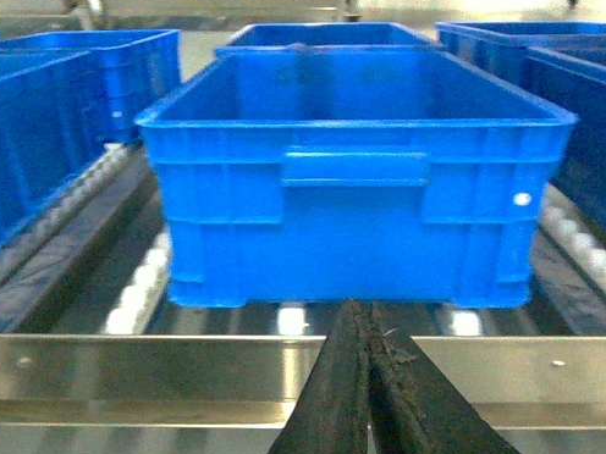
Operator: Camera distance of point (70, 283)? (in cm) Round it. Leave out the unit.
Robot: 48
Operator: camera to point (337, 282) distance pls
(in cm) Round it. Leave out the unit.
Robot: 42
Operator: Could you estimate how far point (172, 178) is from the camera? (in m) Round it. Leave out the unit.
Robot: 0.37
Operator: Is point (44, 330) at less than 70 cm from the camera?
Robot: yes
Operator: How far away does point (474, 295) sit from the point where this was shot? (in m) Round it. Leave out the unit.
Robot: 0.42
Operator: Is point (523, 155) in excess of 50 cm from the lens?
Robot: no
